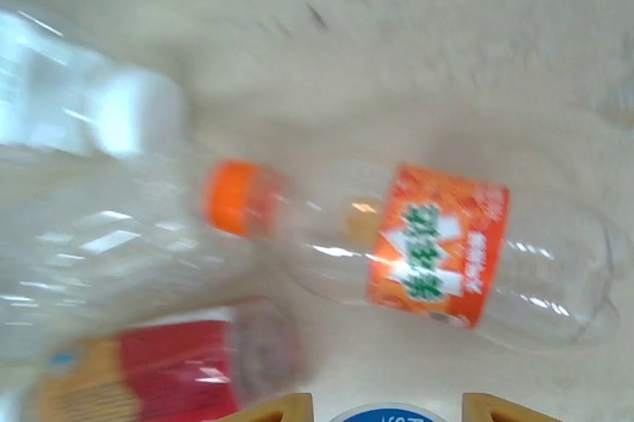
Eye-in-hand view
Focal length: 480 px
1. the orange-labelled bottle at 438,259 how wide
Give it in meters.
Somewhere near 0.05 m.
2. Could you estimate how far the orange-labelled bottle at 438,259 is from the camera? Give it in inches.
Around 6 in.
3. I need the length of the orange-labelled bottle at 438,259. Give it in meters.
That's around 0.16 m.
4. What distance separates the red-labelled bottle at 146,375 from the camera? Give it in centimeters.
Its depth is about 18 cm.
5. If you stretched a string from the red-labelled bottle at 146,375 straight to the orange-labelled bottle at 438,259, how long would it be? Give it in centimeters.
Roughly 12 cm in a straight line.
